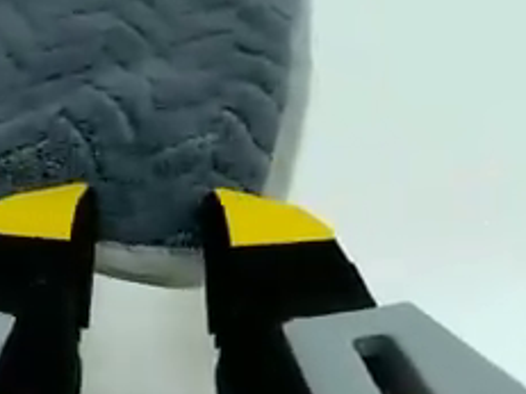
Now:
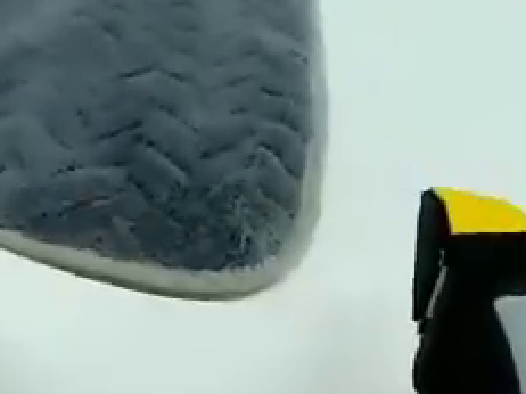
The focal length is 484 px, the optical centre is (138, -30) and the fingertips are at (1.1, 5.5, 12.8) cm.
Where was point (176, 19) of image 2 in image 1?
out of view
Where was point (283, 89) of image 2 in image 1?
[260, 48]
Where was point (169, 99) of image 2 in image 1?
[123, 49]
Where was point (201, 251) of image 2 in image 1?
[139, 223]
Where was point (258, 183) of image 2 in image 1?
[220, 156]
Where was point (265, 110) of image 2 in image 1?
[236, 69]
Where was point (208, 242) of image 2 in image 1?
[149, 213]
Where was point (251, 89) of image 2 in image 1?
[222, 45]
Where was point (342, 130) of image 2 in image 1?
[325, 106]
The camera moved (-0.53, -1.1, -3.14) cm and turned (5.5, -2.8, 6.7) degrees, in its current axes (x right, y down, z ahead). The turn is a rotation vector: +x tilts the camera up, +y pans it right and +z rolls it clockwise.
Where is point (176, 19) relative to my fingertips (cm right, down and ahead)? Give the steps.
In image 1: out of view, so can't triangulate
Estimated depth ≈ 26.1 cm
Right of the camera = (x - centre x) · depth / focal length = (176 - 138) · 26.1 / 484 = 2.0 cm
Down from the camera = (y - centre y) · depth / focal length = (19 - (-30)) · 26.1 / 484 = 2.6 cm
From the fingertips = (right, down, depth) - fingertips = (2.0, 2.6, 26.1) - (1.1, 5.5, 12.8) = (0.9, -2.9, 13.3) cm
Would the fingertips close on that exact spot? no
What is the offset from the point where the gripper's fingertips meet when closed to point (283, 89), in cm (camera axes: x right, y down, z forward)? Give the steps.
In image 1: (260, 48)
Lens distortion: too large to triangulate
Estimated depth ≈ 20.7 cm
Right of the camera ≈ 6.6 cm
Down from the camera ≈ 5.4 cm
From the fingertips = (right, down, depth) - fingertips = (6.6, 5.4, 20.7) - (1.1, 5.5, 12.8) = (5.5, -0.1, 7.9) cm
Would the fingertips close on that exact spot? no
